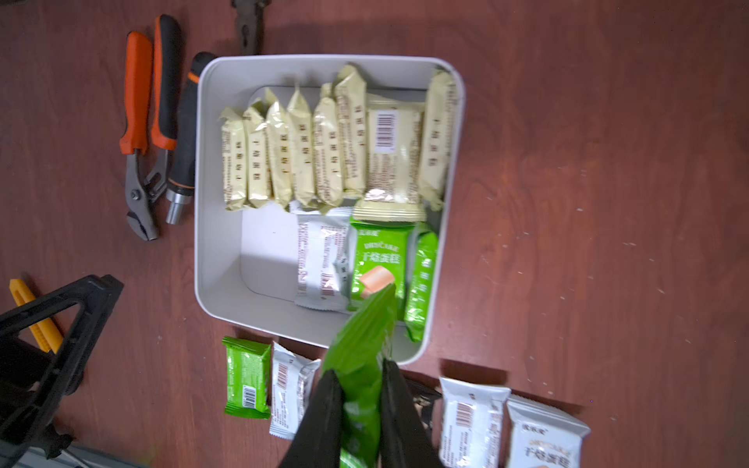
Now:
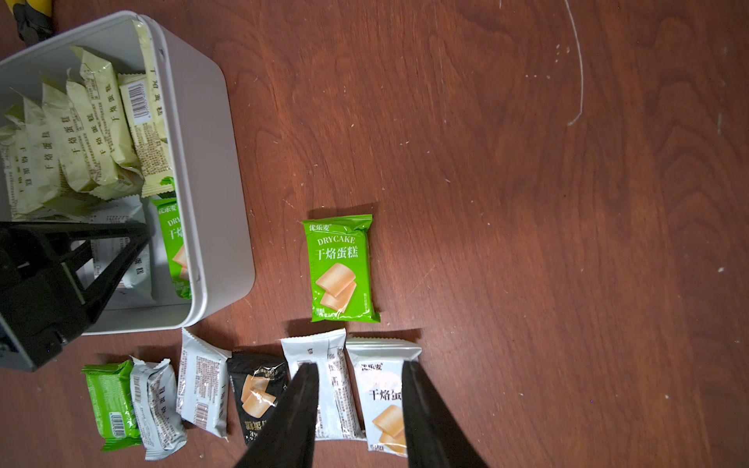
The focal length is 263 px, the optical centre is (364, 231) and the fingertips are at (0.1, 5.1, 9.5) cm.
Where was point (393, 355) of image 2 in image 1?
[561, 426]
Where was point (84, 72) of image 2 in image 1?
[341, 88]
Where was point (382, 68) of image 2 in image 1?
[632, 166]
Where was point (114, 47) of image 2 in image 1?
[386, 74]
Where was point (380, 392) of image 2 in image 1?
[535, 451]
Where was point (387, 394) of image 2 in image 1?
[542, 456]
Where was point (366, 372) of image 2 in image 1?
[526, 431]
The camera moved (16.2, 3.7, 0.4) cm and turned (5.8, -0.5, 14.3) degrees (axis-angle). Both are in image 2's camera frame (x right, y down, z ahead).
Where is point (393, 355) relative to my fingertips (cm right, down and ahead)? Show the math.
Match in image 1: (561, 426)
Lens distortion: small
With the camera's turn undone = (561, 426) rotated by (-5.8, 0.5, -14.3) degrees = (629, 410)
Disparity in x = 629 - 393 = 236 px
Pixels from centre = 629 - 364 = 265 px
Depth = (focal length · move right - pixels from centre · move ahead) / disparity = (263 · 16.2 - 265 · 0.4) / 236 = (4260.6 - 106) / 236 = 4154.6 / 236 = 17.6 cm
Right of the camera ≈ 1.9 cm
Down from the camera ≈ 7.7 cm
Offset = (right, down, depth) - fingertips = (1.9, 7.7, 17.6) - (0.1, 5.1, 9.5) = (1.8, 2.6, 8.1) cm
Between the fingers? no
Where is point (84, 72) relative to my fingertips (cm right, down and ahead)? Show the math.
Match in image 1: (341, 88)
Lens distortion: small
With the camera's turn undone = (341, 88) rotated by (-5.8, 0.5, -14.3) degrees = (315, 130)
Disparity in x = 315 - 84 = 231 px
Pixels from centre = 315 - 364 = -49 px
Depth = (focal length · move right - pixels from centre · move ahead) / disparity = (263 · 16.2 - (-49) · 0.4) / 231 = (4260.6 - (-19.6)) / 231 = 4280.2 / 231 = 18.5 cm
Right of the camera ≈ -19.8 cm
Down from the camera ≈ -10.5 cm
Offset = (right, down, depth) - fingertips = (-19.8, -10.5, 18.5) - (0.1, 5.1, 9.5) = (-19.9, -15.6, 9.0) cm
Between the fingers? no
